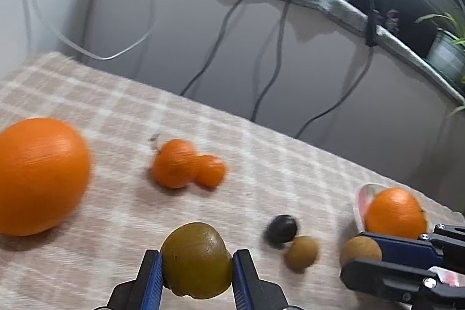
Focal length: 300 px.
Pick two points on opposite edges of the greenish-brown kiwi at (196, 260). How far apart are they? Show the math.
Real size ≈ 3.3 cm
Endpoints: (194, 222), (199, 299)
Size in pixels = √((199 - 194)² + (299 - 222)²) = 77 px
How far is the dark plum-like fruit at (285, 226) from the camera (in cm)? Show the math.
Real size ≈ 3.0 cm
Endpoints: (268, 244), (295, 217)
Size in pixels = √((295 - 268)² + (244 - 217)²) = 38 px
Distance from the camera = focal length · real size / size in pixels = 300 · 3.0 / 38 = 23.7 cm
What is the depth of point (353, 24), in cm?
40.4
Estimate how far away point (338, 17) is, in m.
0.400
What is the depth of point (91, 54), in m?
0.474
